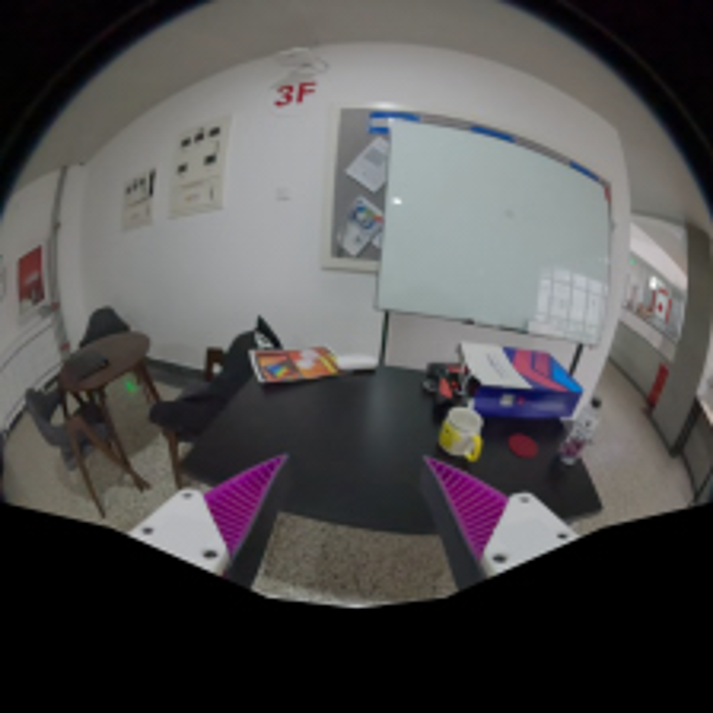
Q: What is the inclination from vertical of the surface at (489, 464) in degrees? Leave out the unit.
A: 90
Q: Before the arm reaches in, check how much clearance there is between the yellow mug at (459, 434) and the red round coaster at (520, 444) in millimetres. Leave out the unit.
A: 129
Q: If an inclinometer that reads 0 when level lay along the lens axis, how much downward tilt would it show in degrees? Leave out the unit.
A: 27
